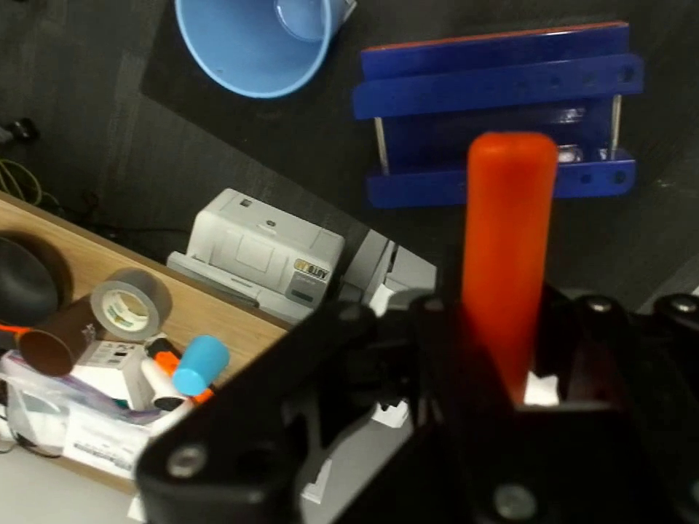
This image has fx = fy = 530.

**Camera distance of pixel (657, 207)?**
432 millimeters.

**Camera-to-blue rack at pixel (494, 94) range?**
343 millimeters.

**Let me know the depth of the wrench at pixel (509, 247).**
128 millimeters.

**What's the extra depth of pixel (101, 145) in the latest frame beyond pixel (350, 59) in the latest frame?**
1136 millimeters.

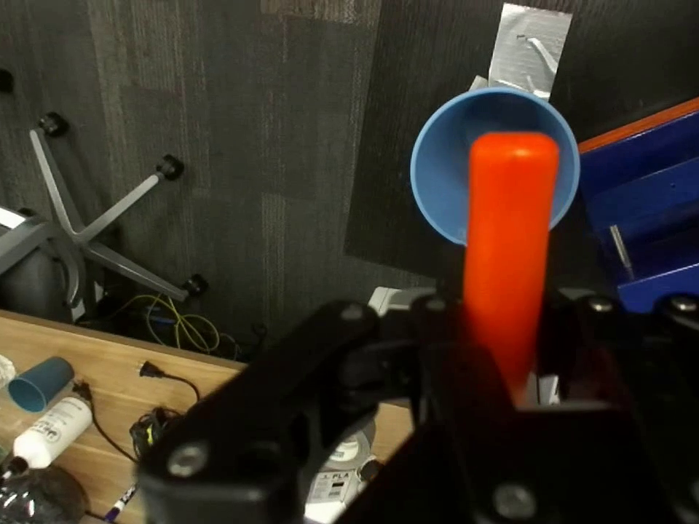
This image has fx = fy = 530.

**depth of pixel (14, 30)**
1552 millimeters.

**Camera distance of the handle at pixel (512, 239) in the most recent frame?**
128 millimeters.

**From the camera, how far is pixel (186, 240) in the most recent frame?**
1678 millimeters.

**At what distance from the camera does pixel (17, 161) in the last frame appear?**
1768 millimeters.

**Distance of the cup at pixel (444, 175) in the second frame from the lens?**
328 millimeters.

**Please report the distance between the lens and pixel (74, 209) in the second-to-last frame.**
1688 millimeters.

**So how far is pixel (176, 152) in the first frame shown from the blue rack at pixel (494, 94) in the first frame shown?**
1331 millimeters.

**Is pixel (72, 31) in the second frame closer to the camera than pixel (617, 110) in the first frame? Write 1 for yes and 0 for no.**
0

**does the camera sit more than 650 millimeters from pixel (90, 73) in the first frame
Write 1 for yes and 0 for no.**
1

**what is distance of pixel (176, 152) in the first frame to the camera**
1526 millimeters.

